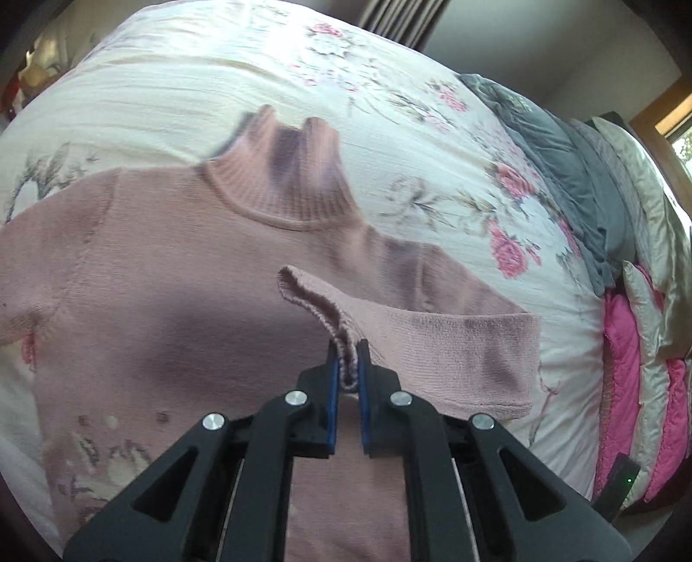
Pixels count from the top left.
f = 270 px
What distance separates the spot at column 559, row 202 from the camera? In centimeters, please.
50.4 centimeters
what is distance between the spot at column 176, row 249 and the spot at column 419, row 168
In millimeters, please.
325 millimeters
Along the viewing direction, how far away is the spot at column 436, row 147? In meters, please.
0.398 meters
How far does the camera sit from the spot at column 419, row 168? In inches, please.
13.7 inches
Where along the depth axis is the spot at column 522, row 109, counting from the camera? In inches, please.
22.6 inches
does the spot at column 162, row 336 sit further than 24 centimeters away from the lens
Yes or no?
no
